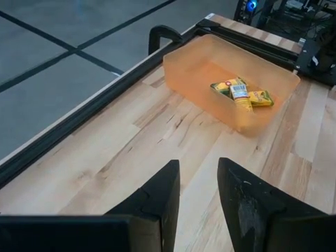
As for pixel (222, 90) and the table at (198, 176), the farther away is pixel (222, 90).
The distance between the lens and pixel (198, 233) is 31.7 centimeters.
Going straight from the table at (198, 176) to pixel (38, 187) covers 24.9 centimeters.
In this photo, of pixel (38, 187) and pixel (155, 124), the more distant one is pixel (155, 124).
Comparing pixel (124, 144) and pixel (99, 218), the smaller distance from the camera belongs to pixel (99, 218).
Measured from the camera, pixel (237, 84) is 50.6 centimeters away.
